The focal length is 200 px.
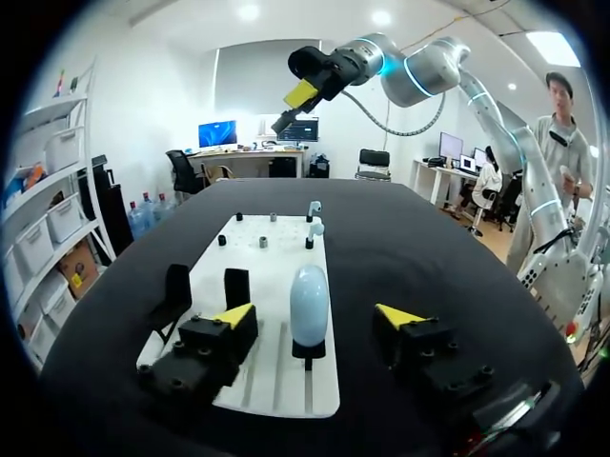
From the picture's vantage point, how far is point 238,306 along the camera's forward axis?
146 millimetres

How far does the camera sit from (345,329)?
0.16m

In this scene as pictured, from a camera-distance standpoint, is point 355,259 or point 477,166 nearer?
point 355,259

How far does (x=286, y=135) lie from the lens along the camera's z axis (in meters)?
2.25

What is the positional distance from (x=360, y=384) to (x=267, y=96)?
9.954ft

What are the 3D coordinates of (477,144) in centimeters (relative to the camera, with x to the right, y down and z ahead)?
(283.9, -154.2, 238.6)

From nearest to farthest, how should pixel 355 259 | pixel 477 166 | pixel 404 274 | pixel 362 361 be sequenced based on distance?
pixel 362 361 → pixel 404 274 → pixel 355 259 → pixel 477 166

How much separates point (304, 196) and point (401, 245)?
0.885ft

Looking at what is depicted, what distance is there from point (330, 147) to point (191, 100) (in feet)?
7.35

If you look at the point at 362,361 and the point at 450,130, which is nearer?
the point at 362,361

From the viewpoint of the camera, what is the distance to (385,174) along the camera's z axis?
1.89m

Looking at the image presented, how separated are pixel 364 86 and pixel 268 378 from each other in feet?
10.17

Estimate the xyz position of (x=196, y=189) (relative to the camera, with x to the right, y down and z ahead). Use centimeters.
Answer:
(-126.2, -45.6, 185.9)

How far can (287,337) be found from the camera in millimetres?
143

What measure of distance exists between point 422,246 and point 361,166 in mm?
1944

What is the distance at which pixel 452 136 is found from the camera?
2084 millimetres

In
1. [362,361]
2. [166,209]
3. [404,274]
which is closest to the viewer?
[362,361]

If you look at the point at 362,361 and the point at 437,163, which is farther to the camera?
the point at 437,163

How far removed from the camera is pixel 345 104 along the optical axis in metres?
2.33

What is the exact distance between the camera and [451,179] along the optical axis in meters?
2.62

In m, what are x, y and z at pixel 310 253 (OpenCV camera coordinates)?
(-0.005, 0.027, 0.254)

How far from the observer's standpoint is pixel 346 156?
103.81 inches

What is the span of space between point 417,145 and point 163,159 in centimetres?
345.5
